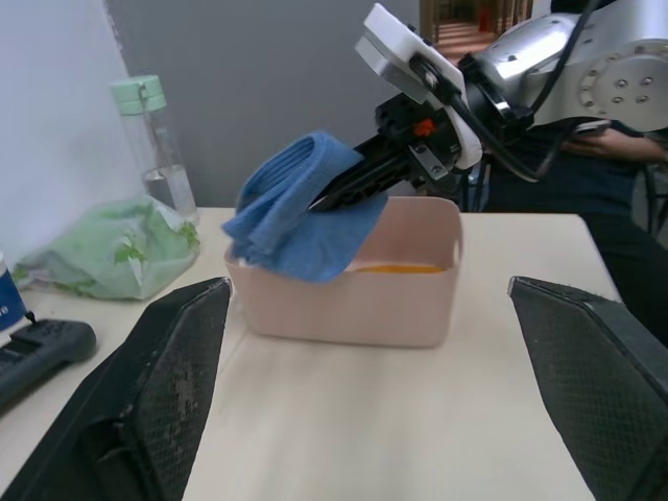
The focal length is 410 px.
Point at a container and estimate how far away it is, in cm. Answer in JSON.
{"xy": [140, 96], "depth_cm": 58.0}
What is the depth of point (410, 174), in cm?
27.3
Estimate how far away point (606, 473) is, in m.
0.067
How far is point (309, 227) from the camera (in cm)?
29.1
